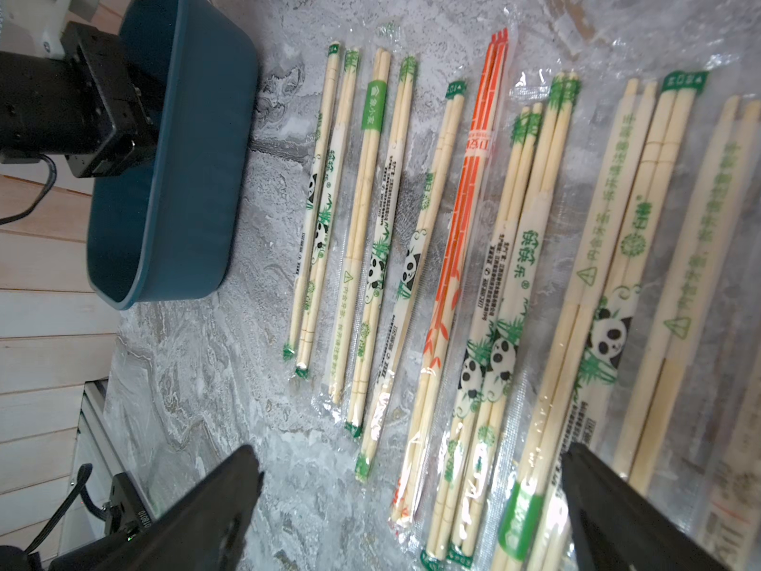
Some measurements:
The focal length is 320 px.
Relative to the end effector, the shallow dark teal plastic tray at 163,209 falls on the left.
Relative to the end effector, the panda at 607,338 falls on the right.
The remaining forward travel before the fingers are even with the shallow dark teal plastic tray is 16 cm.
To line the gripper up with the panda at 607,338 in its own frame, it must move 2 cm up.
